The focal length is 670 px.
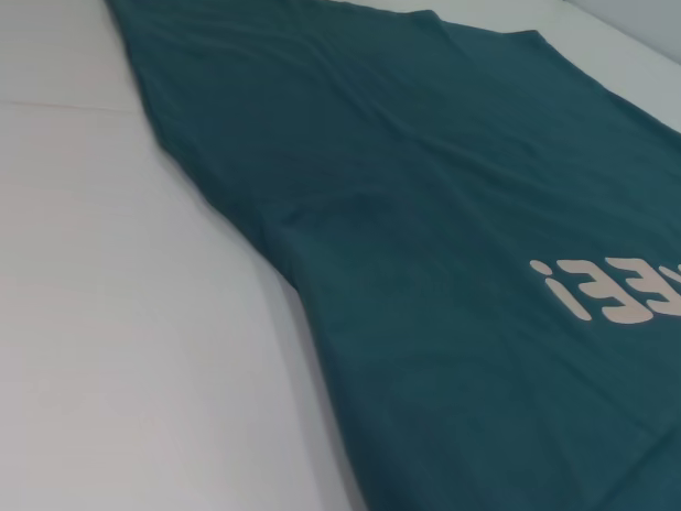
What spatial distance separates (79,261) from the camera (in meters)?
0.279

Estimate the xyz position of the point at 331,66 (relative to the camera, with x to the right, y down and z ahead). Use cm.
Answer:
(-0.8, -15.7, 56.1)

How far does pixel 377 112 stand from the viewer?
50.7cm

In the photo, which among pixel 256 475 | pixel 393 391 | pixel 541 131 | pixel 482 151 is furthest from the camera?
pixel 541 131

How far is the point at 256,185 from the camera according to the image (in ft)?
1.201

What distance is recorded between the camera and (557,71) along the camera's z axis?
0.758 metres

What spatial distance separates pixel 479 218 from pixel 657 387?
141mm

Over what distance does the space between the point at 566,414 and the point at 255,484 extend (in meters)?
0.137

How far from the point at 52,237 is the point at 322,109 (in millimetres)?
245

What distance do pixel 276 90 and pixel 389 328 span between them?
0.835 feet

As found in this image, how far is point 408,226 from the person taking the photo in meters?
0.377

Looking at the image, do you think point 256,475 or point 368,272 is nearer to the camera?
point 256,475

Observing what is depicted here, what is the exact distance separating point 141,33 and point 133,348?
1.064 feet

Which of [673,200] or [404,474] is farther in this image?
[673,200]

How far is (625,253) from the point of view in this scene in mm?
425

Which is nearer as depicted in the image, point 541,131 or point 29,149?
point 29,149

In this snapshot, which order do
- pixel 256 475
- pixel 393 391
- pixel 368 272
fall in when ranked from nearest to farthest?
pixel 256 475, pixel 393 391, pixel 368 272

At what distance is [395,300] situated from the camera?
31.2cm

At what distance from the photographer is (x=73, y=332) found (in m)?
0.246

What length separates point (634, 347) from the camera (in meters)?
0.337

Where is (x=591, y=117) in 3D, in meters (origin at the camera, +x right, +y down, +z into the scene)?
(0.241, -0.133, 0.654)

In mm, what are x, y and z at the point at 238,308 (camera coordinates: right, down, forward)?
(-43, 23, 282)

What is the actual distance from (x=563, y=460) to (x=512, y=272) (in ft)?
0.425
